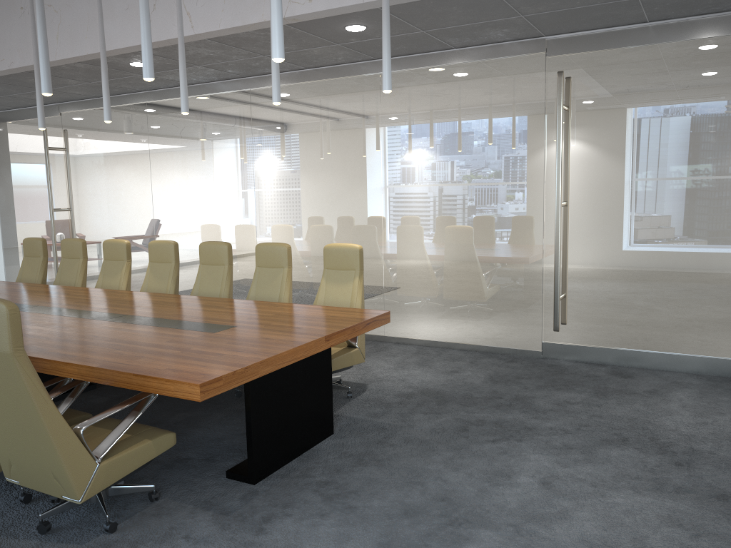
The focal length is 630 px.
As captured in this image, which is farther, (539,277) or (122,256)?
(122,256)

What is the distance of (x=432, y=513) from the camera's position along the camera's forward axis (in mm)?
3759

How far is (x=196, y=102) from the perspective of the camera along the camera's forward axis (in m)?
9.14

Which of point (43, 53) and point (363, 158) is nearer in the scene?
point (43, 53)

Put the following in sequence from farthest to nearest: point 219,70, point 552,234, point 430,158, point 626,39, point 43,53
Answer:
point 219,70, point 430,158, point 552,234, point 626,39, point 43,53

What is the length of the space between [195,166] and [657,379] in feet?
22.1

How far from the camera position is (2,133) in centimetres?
1140

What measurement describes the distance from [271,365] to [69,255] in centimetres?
537

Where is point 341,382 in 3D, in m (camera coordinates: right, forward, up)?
(-0.24, 6.26, -1.08)

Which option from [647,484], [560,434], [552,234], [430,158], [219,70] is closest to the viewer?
[647,484]

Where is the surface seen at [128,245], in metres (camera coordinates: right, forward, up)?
(-2.89, 7.70, 0.35)

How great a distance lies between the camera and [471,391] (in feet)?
19.8

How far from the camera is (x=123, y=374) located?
369 cm

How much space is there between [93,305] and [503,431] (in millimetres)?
3916

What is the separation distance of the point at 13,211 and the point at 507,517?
1096cm

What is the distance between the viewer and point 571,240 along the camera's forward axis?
6.89m

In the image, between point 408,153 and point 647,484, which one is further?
point 408,153

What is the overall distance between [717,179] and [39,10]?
6.01 meters

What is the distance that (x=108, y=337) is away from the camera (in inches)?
181

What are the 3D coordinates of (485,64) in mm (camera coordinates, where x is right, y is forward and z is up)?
(1337, 7078, 2342)

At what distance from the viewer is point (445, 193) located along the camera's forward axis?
7485 millimetres

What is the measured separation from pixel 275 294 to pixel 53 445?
11.2 feet

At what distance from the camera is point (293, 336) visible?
14.8ft
